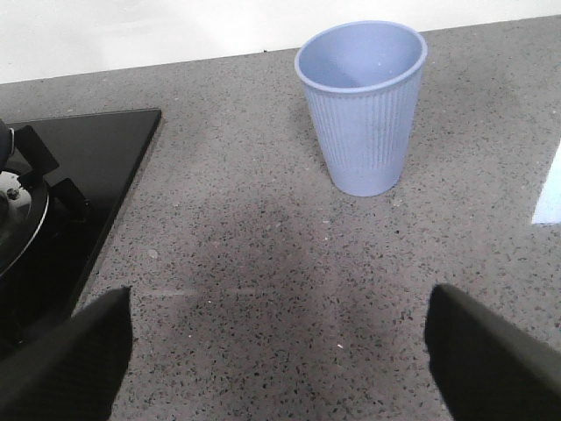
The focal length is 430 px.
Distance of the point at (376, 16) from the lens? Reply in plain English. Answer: 0.469 m, roughly.
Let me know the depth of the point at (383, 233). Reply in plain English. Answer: That's 0.306 m.
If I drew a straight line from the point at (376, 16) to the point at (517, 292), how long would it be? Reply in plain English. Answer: Just about 0.332 m.
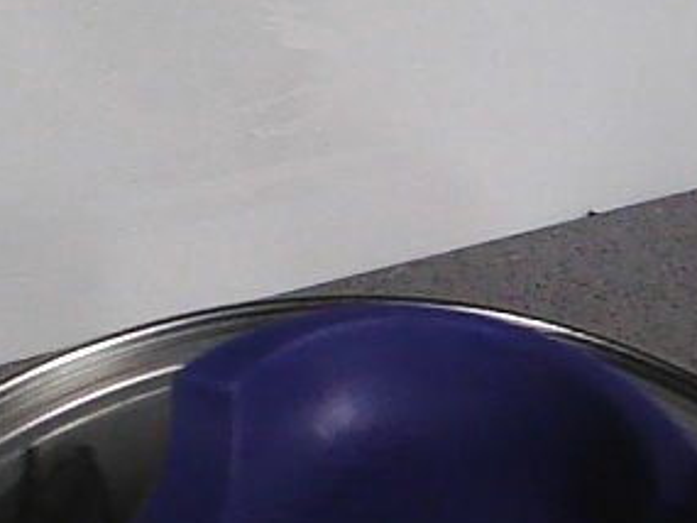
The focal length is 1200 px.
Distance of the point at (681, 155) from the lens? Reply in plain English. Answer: 0.488 m, roughly.
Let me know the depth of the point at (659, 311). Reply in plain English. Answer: That's 0.438 m.
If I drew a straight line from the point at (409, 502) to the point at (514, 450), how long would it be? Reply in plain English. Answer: Just about 0.013 m.
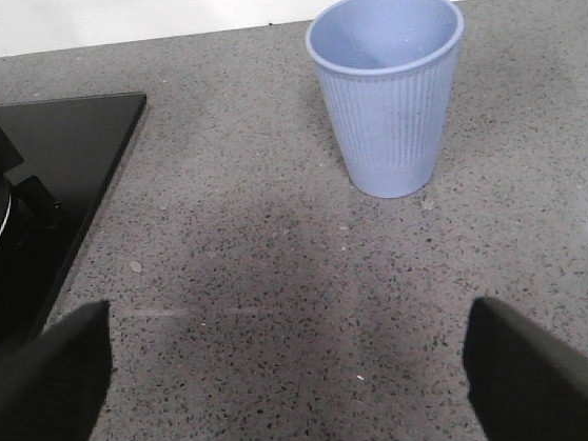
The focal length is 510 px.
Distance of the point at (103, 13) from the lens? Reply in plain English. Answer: 0.515 m, roughly.
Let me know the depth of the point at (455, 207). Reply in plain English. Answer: That's 0.319 m.
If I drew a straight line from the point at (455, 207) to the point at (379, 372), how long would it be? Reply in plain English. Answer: Just about 0.116 m.
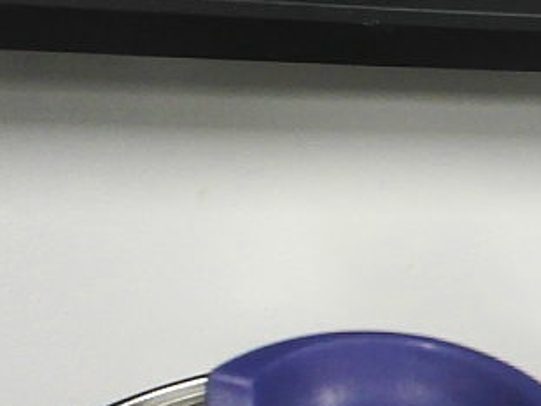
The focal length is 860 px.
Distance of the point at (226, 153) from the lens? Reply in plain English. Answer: 0.397 m, roughly.
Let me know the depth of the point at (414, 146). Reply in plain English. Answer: That's 0.404 m.
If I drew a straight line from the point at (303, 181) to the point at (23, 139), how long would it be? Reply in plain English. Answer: Just about 0.122 m.
